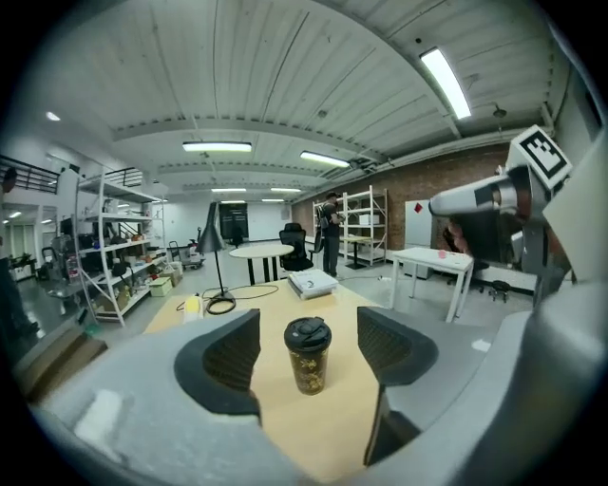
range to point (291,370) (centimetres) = 30.5
